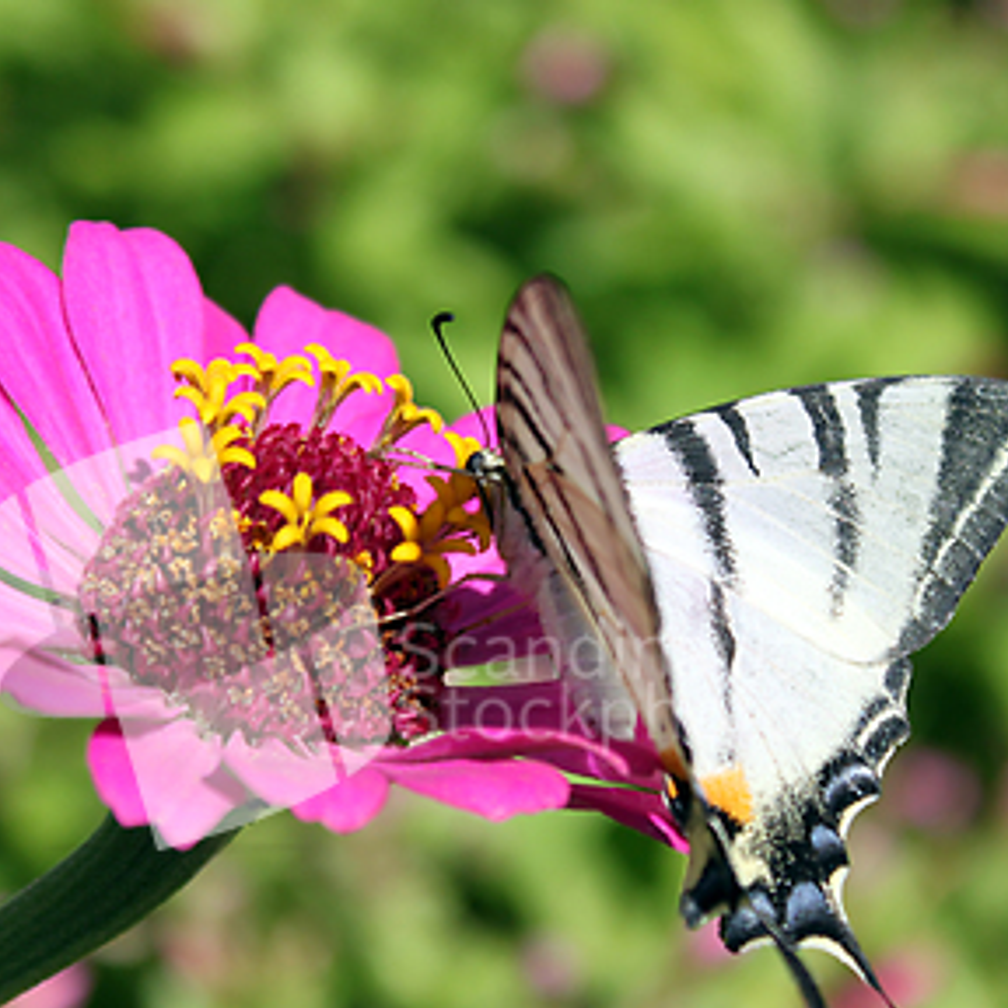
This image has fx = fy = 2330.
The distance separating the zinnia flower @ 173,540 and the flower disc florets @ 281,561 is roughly 8 millimetres.
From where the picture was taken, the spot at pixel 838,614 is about 155 millimetres away.
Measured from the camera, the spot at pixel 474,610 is 162 millimetres away.
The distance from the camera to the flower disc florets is 152 millimetres.
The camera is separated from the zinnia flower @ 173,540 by 154 millimetres.
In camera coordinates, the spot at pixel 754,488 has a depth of 158 millimetres.
